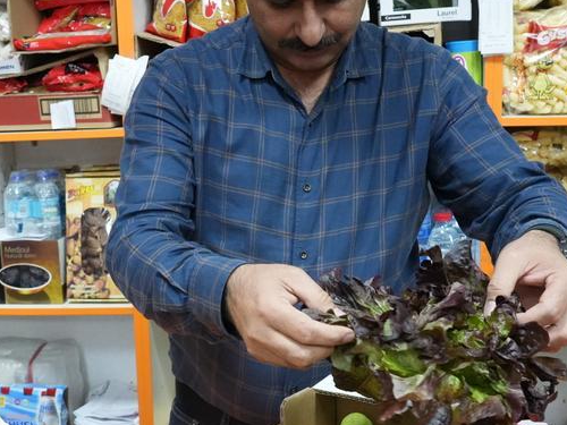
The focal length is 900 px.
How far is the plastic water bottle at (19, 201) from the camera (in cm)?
278.5
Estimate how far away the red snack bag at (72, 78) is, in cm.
263.3
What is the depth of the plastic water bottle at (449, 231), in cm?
253.9
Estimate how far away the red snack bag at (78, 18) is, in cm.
265.0
